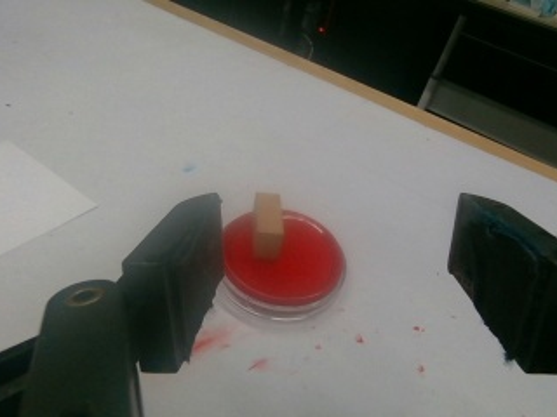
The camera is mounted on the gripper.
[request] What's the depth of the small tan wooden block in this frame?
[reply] Around 0.221 meters.
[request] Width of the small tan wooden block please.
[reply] Around 0.015 meters.
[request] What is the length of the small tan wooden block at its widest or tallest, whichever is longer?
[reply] Around 0.039 meters.
